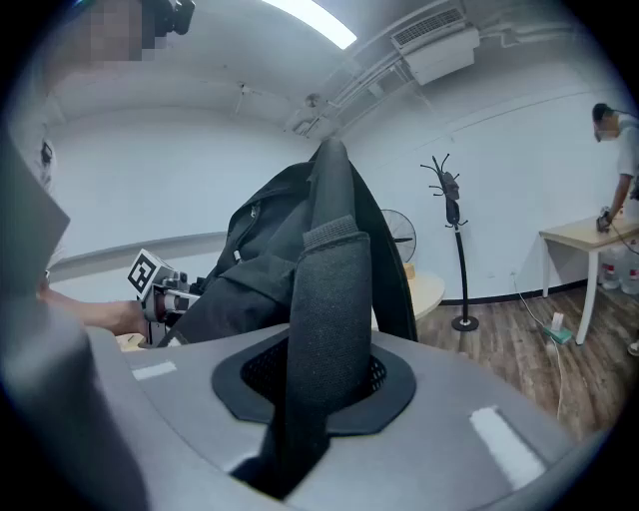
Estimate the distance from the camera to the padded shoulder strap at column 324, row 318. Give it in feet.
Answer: It's about 0.2 feet away.
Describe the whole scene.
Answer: A dark fabric bag or backpack fills the middle of a fisheye view, with part of a grey device in front of it. Behind it is a room with pale walls, a black coat stand and a fan. One person stands at a table on the right, and another is partly visible on the left with their face blurred out.
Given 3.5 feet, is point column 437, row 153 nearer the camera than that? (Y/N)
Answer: N
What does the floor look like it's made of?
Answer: It looks like wood or wood-effect planks.
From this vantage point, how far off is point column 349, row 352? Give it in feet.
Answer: Close to 0.2 feet.
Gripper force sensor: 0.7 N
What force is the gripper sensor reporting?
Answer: 0.7 N
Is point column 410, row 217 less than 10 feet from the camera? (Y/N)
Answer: Y
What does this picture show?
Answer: A wide-angle view of a room with a dark fabric bag or backpack close to the camera, a coat stand behind it and people on either side.
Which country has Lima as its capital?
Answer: Peru
